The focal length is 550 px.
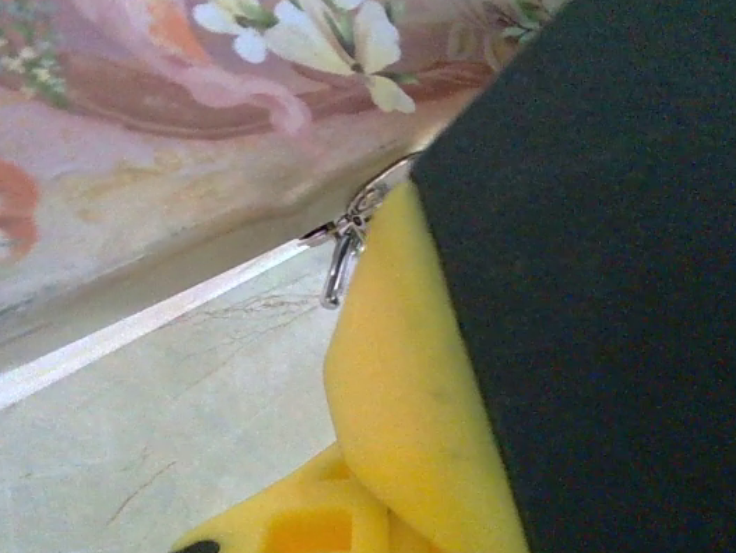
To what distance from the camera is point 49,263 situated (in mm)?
138

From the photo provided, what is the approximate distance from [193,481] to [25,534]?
0.118 ft

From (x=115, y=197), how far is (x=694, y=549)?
6.00 inches

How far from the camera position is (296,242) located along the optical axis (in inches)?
6.87

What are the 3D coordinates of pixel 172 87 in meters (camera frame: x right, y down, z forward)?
(-0.059, -0.057, 0.167)

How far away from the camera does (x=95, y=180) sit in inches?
5.89

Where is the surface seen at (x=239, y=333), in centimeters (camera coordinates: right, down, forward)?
(-3.6, 1.6, 15.7)

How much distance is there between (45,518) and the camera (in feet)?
0.403

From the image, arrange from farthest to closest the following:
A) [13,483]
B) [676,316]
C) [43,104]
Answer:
[43,104], [13,483], [676,316]

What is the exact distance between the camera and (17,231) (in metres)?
0.137

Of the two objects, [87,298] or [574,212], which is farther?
[87,298]

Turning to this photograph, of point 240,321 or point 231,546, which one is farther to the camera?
point 240,321

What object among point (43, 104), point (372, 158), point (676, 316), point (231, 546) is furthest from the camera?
point (372, 158)

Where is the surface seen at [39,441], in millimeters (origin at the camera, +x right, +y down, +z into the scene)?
(-75, 38, 126)

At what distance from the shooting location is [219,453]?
0.475 feet

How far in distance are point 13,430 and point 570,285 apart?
13.2 centimetres

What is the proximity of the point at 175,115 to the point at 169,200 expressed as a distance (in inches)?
1.09

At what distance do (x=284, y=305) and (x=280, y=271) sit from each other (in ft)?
0.034

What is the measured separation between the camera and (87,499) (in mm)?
128

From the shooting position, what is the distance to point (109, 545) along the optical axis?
12.7 cm

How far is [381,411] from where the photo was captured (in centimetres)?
5.3

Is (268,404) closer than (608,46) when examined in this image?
No

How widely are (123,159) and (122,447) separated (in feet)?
0.254
